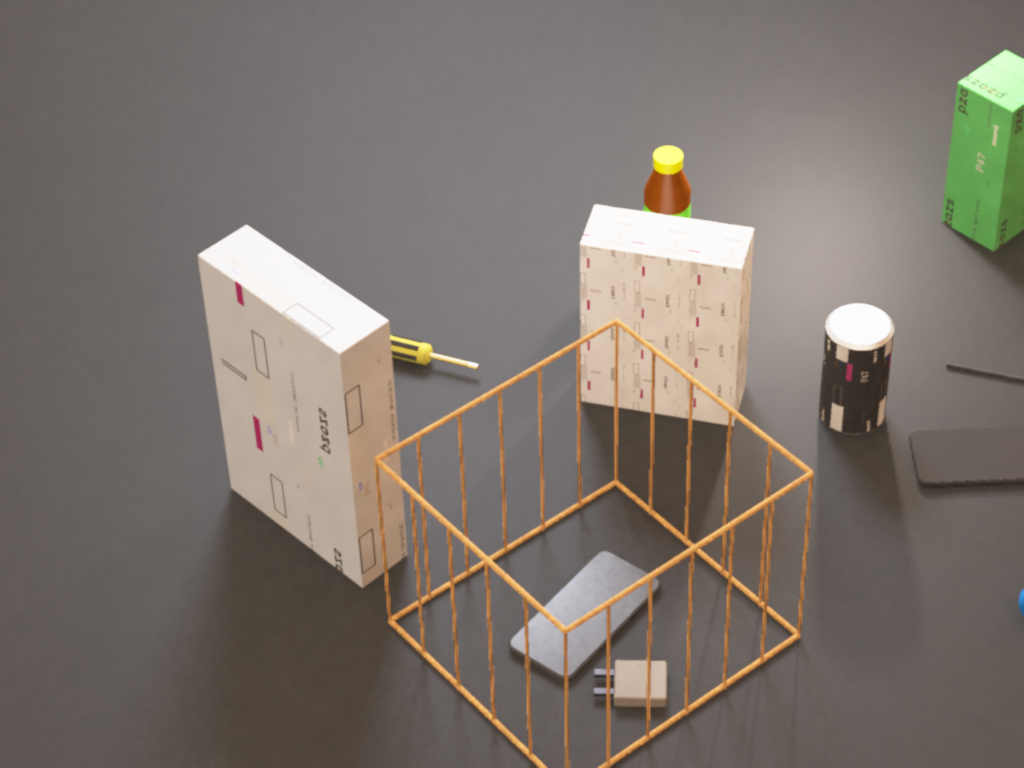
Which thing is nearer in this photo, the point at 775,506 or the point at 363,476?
the point at 363,476

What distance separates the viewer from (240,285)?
223.8 cm

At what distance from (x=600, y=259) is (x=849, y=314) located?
253 millimetres

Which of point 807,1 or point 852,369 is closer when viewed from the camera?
point 852,369

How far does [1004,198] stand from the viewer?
265.9 centimetres

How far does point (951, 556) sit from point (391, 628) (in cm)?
53.4

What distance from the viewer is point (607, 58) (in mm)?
2974

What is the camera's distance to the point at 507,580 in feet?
6.852

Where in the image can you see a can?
(855,368)

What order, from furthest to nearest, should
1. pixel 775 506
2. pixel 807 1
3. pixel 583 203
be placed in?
pixel 807 1
pixel 583 203
pixel 775 506

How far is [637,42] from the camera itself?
2.995 metres

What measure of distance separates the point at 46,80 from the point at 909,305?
1054 mm

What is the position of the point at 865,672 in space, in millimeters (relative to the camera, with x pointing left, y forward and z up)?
(-320, 2287, -262)

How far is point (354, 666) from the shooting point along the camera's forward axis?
2.308 metres

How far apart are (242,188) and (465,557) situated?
2.103 feet

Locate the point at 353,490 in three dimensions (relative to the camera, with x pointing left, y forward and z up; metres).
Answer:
(0.144, 2.286, -0.096)

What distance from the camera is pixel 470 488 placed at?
2468mm

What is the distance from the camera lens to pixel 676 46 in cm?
298.8
